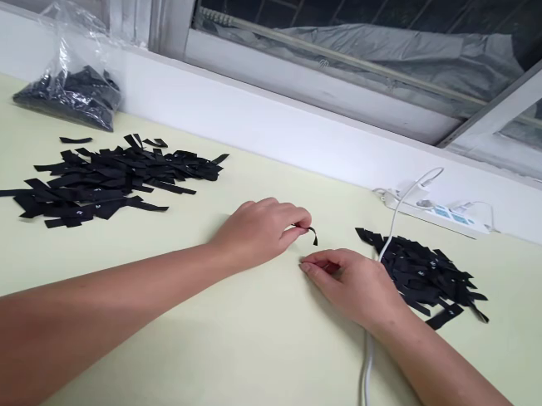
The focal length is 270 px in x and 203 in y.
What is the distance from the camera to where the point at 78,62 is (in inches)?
18.89

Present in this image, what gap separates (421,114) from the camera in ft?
2.069

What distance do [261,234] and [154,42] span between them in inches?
24.07

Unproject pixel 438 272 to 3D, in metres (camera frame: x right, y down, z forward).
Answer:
(0.241, 0.136, 0.414)

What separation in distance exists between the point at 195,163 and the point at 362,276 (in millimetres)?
358

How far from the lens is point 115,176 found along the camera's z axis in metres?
0.345

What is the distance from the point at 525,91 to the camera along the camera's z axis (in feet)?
1.776

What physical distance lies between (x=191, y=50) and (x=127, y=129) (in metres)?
0.273

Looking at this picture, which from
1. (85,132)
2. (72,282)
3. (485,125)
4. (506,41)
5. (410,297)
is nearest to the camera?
(72,282)

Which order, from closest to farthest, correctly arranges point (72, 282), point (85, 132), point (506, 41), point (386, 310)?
1. point (72, 282)
2. point (386, 310)
3. point (85, 132)
4. point (506, 41)

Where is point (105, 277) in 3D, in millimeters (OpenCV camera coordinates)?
(-133, 79, 195)

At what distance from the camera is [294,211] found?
1.002 ft

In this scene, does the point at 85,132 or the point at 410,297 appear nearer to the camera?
the point at 410,297

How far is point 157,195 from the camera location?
370 mm

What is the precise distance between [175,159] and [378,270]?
36.8 centimetres

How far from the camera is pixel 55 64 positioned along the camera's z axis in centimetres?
42.2

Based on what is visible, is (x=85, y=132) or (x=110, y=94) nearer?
(x=85, y=132)

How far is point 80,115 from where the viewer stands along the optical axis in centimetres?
44.3

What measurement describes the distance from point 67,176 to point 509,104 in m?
0.767

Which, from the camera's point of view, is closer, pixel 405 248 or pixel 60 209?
pixel 60 209

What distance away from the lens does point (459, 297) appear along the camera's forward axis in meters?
0.421

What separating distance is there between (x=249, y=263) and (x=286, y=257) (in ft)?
0.316

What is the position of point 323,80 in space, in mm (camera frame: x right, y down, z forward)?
(105, -341, 599)
